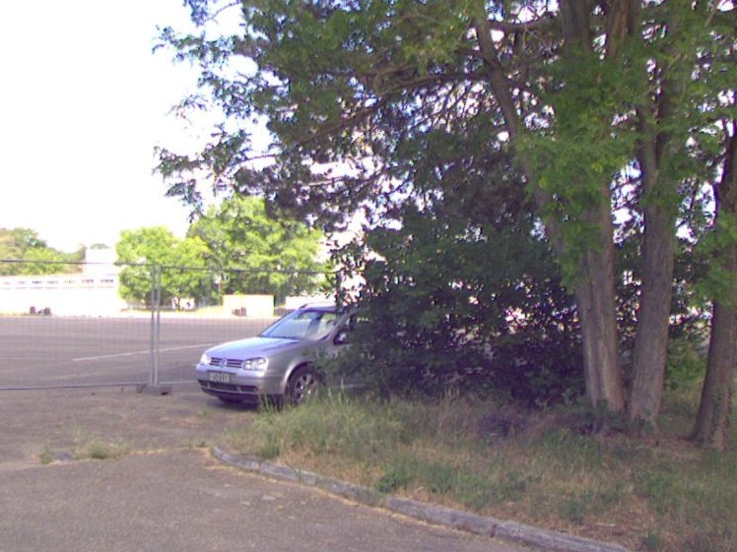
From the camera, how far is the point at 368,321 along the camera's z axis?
11.1 meters

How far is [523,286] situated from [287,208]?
8.05 m

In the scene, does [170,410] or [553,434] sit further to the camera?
[170,410]

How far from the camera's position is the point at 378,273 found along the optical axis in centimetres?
988

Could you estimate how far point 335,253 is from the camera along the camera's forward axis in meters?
10.2

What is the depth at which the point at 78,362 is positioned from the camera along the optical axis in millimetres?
21149

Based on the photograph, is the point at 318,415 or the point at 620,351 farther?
the point at 620,351

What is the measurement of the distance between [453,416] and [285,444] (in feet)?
5.76

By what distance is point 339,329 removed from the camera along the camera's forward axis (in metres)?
12.4

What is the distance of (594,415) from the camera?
9113 mm

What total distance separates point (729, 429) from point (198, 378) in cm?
675

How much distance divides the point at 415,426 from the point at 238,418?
11.7 ft

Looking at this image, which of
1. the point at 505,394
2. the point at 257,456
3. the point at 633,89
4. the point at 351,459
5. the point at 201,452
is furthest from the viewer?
the point at 505,394

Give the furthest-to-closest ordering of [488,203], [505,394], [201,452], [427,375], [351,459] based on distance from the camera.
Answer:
1. [488,203]
2. [427,375]
3. [505,394]
4. [201,452]
5. [351,459]

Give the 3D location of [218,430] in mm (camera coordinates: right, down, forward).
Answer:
(-1700, 1672, 10849)

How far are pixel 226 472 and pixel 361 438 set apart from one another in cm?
124

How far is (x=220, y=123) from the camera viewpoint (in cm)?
1093

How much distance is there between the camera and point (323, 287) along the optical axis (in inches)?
438

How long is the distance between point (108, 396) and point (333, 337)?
140 inches

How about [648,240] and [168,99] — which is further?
[648,240]

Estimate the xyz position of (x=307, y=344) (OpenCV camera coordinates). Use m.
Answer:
(-0.74, 0.80, 11.64)

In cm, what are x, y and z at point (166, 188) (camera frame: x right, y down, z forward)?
(-233, -97, 1109)

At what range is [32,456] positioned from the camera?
9.33 m
